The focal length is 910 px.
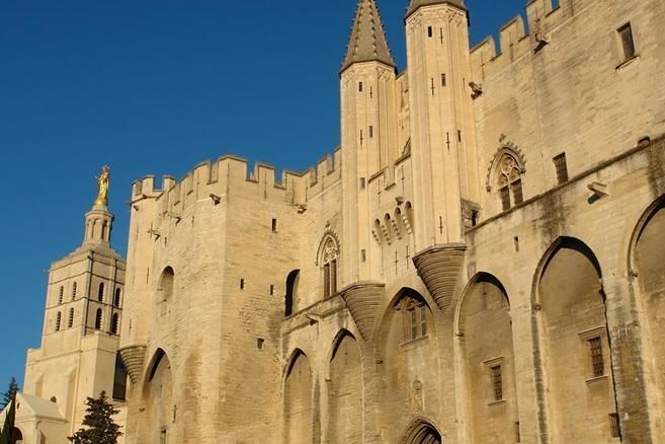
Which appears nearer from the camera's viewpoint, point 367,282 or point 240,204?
point 367,282

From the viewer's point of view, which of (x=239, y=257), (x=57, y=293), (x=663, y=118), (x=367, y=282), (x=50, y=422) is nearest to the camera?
(x=663, y=118)

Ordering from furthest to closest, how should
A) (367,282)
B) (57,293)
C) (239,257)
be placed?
1. (57,293)
2. (239,257)
3. (367,282)

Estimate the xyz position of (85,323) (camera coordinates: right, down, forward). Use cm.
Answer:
(-1791, 738, 6579)

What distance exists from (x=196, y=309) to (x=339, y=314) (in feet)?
18.1

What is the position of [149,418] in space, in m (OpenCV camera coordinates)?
(-6.93, 7.40, 34.27)

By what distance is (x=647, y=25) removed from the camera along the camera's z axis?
72.5 ft

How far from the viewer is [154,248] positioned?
36986 mm

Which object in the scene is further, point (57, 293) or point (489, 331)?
point (57, 293)

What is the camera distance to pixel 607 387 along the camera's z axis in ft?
65.6

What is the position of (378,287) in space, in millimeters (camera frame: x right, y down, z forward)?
(1364, 1962, 27458)

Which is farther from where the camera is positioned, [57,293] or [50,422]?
[57,293]

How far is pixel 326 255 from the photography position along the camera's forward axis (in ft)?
108

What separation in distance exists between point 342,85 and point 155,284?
36.8 ft

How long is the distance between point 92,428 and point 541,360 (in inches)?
1070

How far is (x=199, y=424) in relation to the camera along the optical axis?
29953 millimetres

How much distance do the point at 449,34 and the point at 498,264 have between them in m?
7.69

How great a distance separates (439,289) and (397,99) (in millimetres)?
8621

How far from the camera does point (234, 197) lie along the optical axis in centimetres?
3373

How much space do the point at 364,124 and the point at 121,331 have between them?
13784 millimetres

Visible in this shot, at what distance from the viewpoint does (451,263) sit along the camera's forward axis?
24468 millimetres

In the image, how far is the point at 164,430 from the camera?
108 ft

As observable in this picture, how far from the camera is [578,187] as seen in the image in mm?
21312
